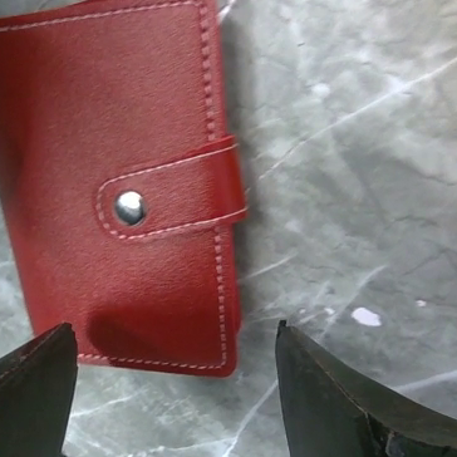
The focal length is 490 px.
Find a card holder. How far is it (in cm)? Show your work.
Position in the image: (97, 166)
Edges: (81, 3), (170, 371)
Apparent size = √((170 - 81)² + (371 - 3)²) = 379 px
Physical size ≈ 10.5 cm
Depth = focal length × physical size / apparent size = 490 × 10.5 / 379 = 13.6 cm
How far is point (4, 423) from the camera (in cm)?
9.4
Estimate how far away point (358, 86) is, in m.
0.125
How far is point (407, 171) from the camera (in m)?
0.128
